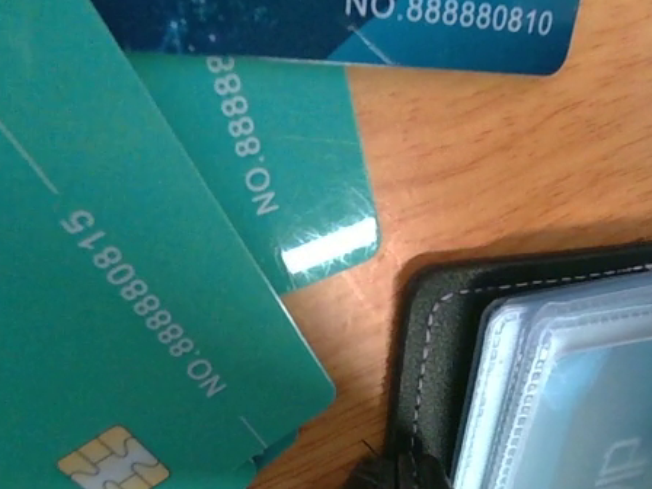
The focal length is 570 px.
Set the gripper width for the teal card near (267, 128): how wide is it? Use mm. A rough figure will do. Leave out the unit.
19
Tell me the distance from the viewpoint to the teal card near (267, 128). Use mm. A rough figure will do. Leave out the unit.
62
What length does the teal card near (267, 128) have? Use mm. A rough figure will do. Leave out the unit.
29
